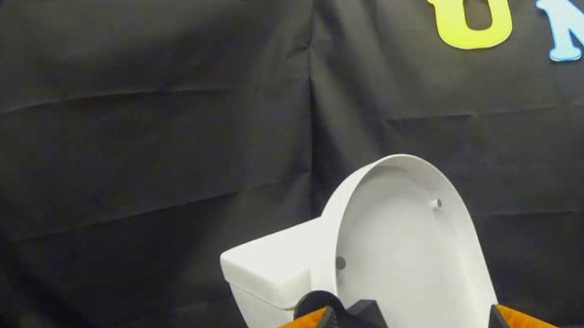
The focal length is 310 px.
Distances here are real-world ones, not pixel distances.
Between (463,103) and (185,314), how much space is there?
119.6 centimetres

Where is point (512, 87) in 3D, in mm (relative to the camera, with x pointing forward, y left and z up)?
(774, -665, 292)

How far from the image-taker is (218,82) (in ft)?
3.20

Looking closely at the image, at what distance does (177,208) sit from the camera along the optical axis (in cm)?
88.6

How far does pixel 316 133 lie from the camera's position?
3.828 ft

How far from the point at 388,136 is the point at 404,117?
0.10m

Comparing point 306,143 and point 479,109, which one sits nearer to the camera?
point 479,109

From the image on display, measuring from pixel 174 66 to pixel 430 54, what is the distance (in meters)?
0.85

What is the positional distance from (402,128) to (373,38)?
414 millimetres

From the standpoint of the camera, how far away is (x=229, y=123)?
3.281ft

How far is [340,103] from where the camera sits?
112.3 cm

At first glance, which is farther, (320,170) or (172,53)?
(320,170)

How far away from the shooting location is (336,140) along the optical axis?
1109mm

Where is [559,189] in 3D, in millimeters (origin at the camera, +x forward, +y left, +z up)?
(699, -803, -92)

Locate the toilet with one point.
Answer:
(273, 274)

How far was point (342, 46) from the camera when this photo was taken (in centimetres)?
110.1

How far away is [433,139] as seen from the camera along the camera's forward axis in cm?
95.6
